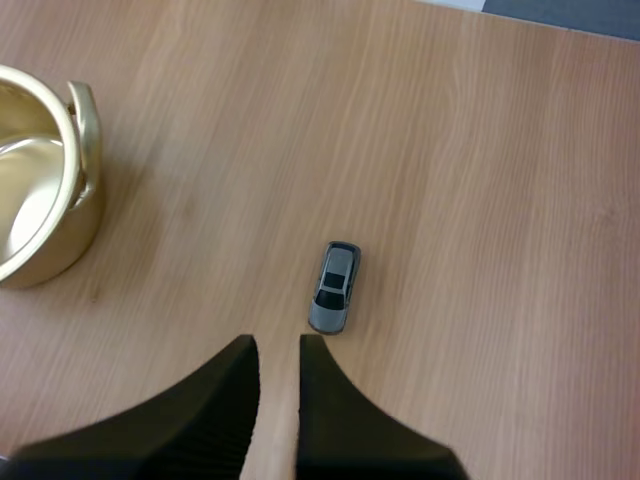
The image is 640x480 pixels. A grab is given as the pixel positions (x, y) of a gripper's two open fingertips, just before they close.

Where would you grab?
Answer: [[303, 280], [366, 297]]

